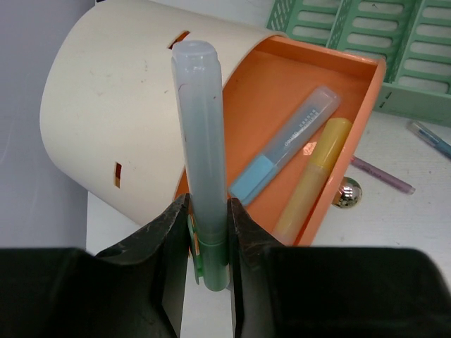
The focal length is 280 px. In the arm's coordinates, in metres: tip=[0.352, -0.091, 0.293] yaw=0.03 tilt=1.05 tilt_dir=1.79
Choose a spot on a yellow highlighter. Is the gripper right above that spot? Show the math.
Yellow highlighter: pixel (313, 179)
Spot straight below the gripper: (275, 206)
Offset right in the picture ≈ 0.055 m
Offset up in the picture ≈ 0.017 m
Picture right, in the arm's axes = (cos(yaw), sin(yaw)) = (cos(0.03), sin(0.03)) = (1.000, 0.030)
Picture up, in the arm's axes = (-sin(yaw), cos(yaw)) = (-0.030, 1.000)
Move = offset right × picture right + offset up × picture up = 0.055 × (1.000, 0.030) + 0.017 × (-0.030, 1.000) = (0.054, 0.019) m
New position = tip + move = (0.352, -0.091) + (0.054, 0.019) = (0.406, -0.072) m
Length of the move = √(0.054² + 0.019²) = 0.057 m
Lined up (within 0.02 m)? 0.057 ≥ 0.02, so no
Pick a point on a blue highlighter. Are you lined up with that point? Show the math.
Blue highlighter: pixel (282, 151)
Spot straight below the gripper: (275, 206)
Offset right in the picture ≈ 0.031 m
Offset up in the picture ≈ 0.043 m
Picture right, in the arm's axes = (cos(yaw), sin(yaw)) = (cos(0.03), sin(0.03)) = (1.000, 0.030)
Picture up, in the arm's axes = (-sin(yaw), cos(yaw)) = (-0.030, 1.000)
Move = offset right × picture right + offset up × picture up = 0.031 × (1.000, 0.030) + 0.043 × (-0.030, 1.000) = (0.030, 0.044) m
New position = tip + move = (0.352, -0.091) + (0.030, 0.044) = (0.382, -0.047) m
Length of the move = √(0.030² + 0.044²) = 0.053 m
Lined up (within 0.02 m)? 0.053 ≥ 0.02, so no
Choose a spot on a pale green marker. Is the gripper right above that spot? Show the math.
Pale green marker: pixel (201, 127)
Spot straight below the gripper: (275, 206)
Offset right in the picture ≈ 0.017 m, ignoring height (the point only appears left of the landing spot because of the viewpoint)
Offset up in the picture ≈ 0.026 m
Picture right, in the arm's axes = (cos(yaw), sin(yaw)) = (cos(0.03), sin(0.03)) = (1.000, 0.030)
Picture up, in the arm's axes = (-sin(yaw), cos(yaw)) = (-0.030, 1.000)
Move = offset right × picture right + offset up × picture up = 0.017 × (1.000, 0.030) + 0.026 × (-0.030, 1.000) = (0.016, 0.027) m
New position = tip + move = (0.352, -0.091) + (0.016, 0.027) = (0.368, -0.064) m
Length of the move = √(0.016² + 0.027²) = 0.031 m
Lined up (within 0.02 m)? 0.031 ≥ 0.02, so no
